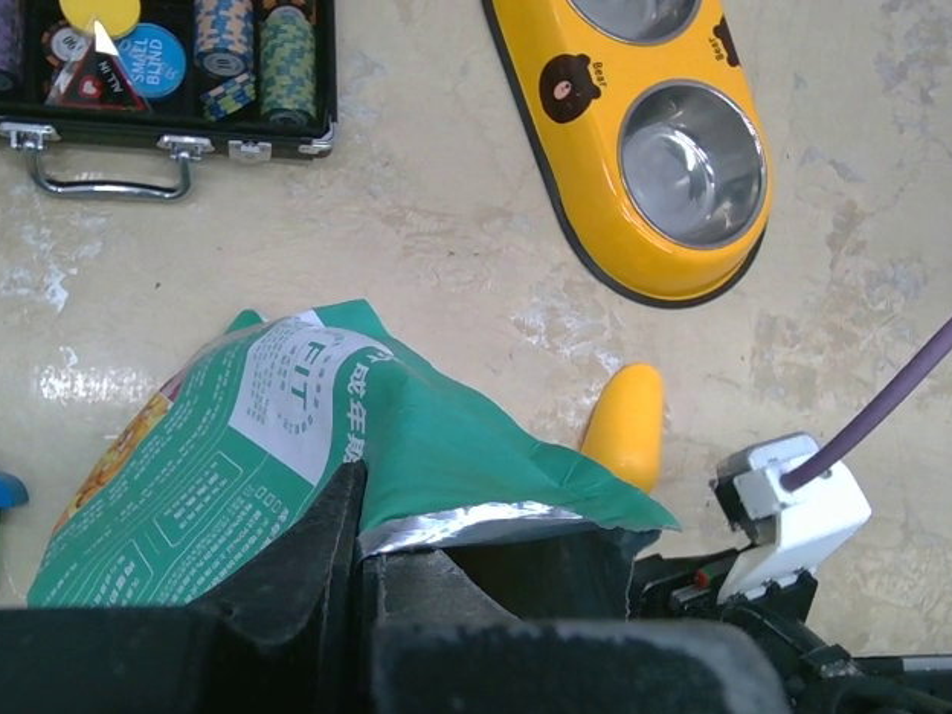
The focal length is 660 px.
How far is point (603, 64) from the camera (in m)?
0.504
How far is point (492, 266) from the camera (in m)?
0.516
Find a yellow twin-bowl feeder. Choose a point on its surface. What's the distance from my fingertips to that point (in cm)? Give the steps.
Where the fingertips would meet: at (368, 479), depth ≈ 14.8 cm
Yellow twin-bowl feeder: at (629, 84), depth ≈ 50.8 cm
Ahead = object depth - fingertip depth = 50.8 - 14.8 = 36.0 cm
Right of the fingertips ≈ 18.4 cm
Down from the fingertips ≈ -24.8 cm
Total distance = sqrt(ahead^2 + right^2 + down^2) = sqrt(36.0^2 + 18.4^2 + (-24.8)^2) = 47.4 cm
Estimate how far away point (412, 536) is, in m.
0.099
